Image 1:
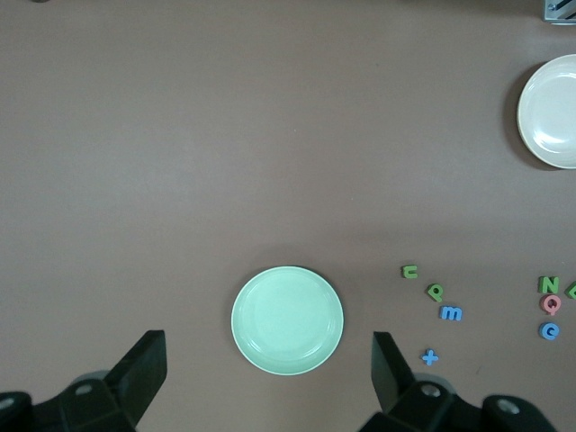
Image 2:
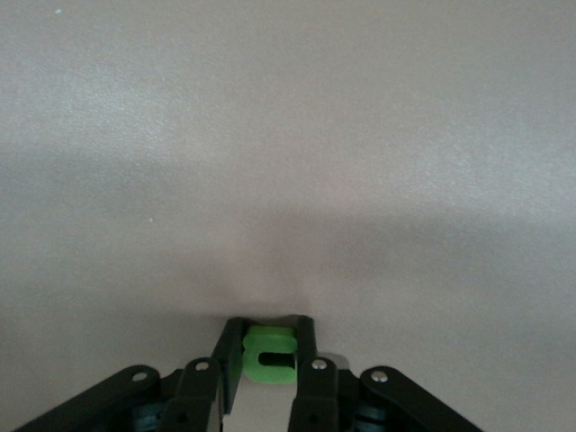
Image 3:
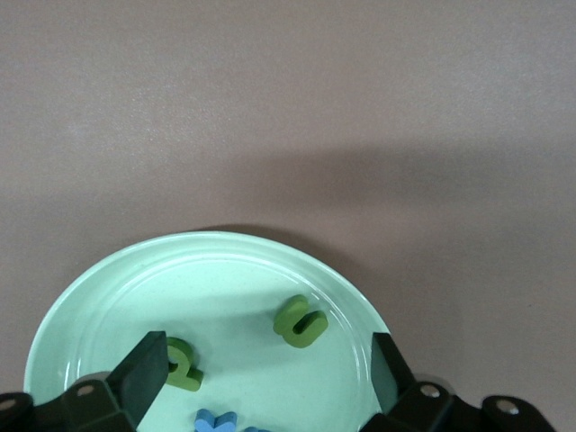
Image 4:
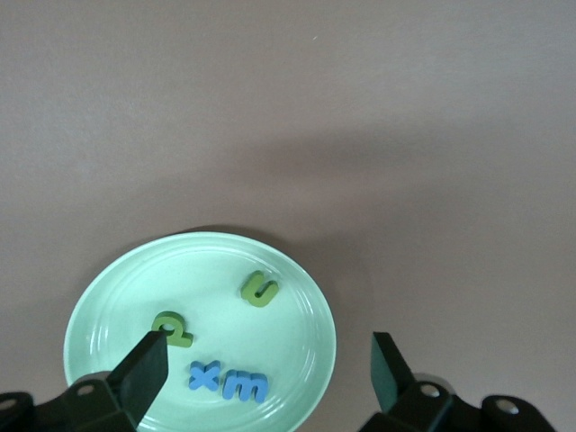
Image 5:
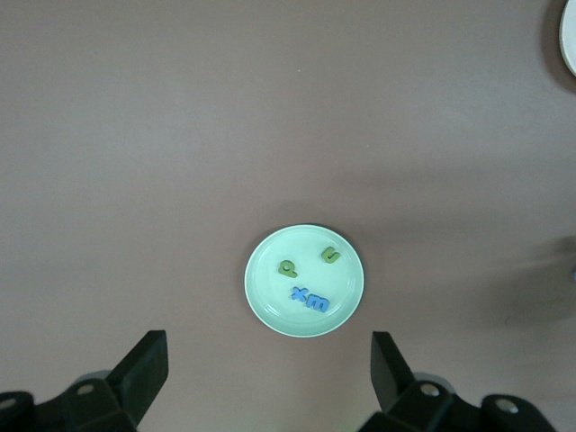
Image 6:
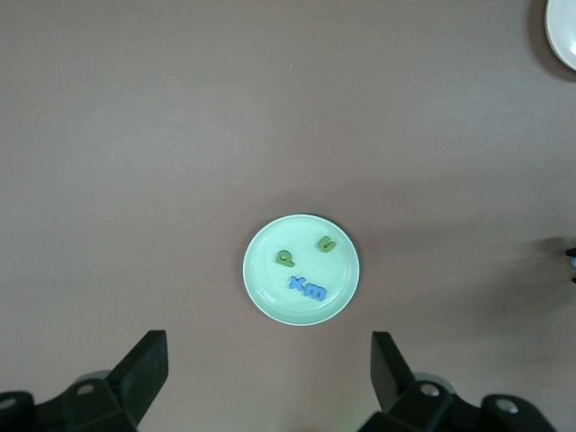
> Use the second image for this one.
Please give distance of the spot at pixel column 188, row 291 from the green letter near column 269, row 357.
4.6 cm.
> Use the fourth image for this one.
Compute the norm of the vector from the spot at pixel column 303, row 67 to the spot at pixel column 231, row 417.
29.2 cm.
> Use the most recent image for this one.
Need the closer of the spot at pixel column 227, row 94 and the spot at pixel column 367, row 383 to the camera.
The spot at pixel column 227, row 94.
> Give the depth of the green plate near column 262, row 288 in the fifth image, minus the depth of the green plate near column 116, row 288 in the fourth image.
34.9 cm.
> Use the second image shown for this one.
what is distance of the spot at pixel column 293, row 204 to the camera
15.2 cm.
